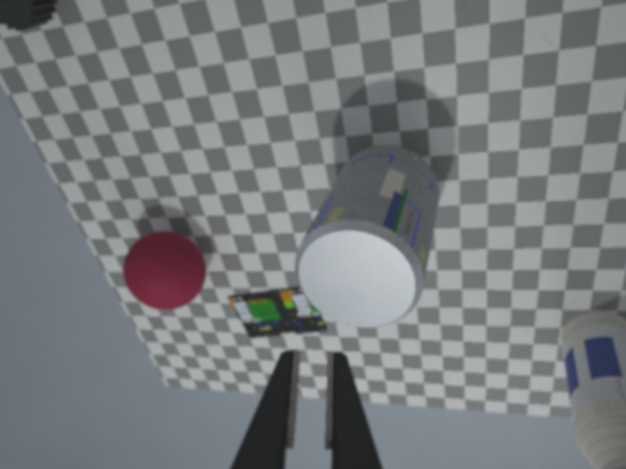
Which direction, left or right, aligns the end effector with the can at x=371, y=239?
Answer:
right
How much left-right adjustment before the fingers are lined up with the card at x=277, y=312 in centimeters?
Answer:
left: 4.9
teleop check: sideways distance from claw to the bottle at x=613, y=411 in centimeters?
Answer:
right: 17.7
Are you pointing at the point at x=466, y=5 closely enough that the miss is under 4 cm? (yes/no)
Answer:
No
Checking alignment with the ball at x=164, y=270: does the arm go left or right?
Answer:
left
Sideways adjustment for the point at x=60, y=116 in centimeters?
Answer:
left: 21.2
